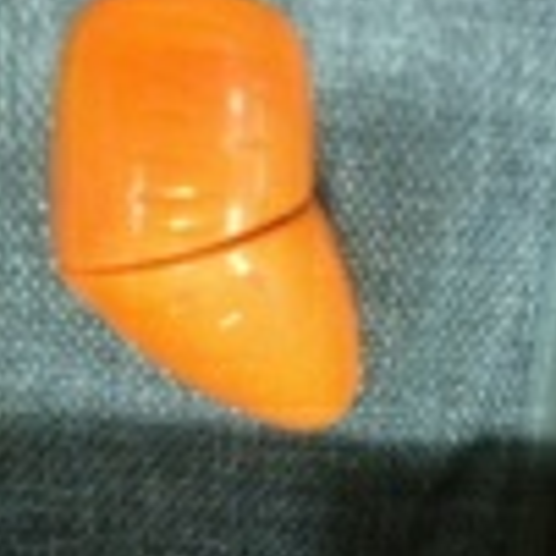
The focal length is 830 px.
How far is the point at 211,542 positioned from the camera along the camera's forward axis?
0.500 ft

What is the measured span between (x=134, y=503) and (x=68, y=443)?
0.02 meters

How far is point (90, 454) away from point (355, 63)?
81 millimetres

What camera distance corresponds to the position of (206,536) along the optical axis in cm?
15.2

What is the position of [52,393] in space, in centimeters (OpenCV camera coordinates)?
(-3.9, 2.0, 14.7)

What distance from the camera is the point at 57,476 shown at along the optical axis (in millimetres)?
149

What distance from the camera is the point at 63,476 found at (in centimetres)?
14.9

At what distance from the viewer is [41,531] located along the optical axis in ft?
0.49

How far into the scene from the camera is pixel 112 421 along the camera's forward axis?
0.486 ft

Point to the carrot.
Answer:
[200, 195]

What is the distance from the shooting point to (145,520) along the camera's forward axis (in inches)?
5.94

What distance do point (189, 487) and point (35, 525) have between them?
0.03 meters

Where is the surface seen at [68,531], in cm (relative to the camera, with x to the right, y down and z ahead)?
(-3.8, 4.6, 15.1)

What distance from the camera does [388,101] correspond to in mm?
139
